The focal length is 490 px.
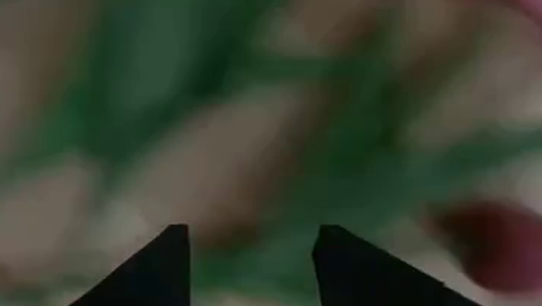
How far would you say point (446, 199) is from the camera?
191 millimetres

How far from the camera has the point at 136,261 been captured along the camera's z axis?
8.0cm

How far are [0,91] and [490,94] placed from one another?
0.158 metres

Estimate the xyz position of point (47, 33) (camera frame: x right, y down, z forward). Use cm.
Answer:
(-6.0, -3.2, 12.4)

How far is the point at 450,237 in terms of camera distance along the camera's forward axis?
0.200 m

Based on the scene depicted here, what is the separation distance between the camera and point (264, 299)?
0.184 meters

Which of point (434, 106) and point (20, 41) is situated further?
point (434, 106)

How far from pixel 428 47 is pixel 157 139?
0.298 feet

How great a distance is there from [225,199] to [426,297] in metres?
0.096

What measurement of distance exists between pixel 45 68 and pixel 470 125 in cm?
14.2

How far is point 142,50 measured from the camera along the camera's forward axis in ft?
0.438

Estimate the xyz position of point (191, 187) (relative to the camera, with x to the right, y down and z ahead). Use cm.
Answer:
(-2.6, 1.1, 15.6)

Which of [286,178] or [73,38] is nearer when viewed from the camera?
[73,38]

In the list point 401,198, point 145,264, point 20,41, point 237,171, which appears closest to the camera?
point 145,264

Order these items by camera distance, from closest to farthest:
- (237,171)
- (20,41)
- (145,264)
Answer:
1. (145,264)
2. (20,41)
3. (237,171)

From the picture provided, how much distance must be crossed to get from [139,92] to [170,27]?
0.021 m

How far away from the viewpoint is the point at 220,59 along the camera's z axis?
5.57 inches

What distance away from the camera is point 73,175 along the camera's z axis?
142mm

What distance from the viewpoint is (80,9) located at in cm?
12.5

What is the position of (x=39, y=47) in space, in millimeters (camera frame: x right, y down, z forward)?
(-62, -29, 125)

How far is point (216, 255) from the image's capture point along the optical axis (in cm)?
17.0

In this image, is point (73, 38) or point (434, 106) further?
point (434, 106)

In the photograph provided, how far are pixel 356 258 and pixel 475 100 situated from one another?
111mm
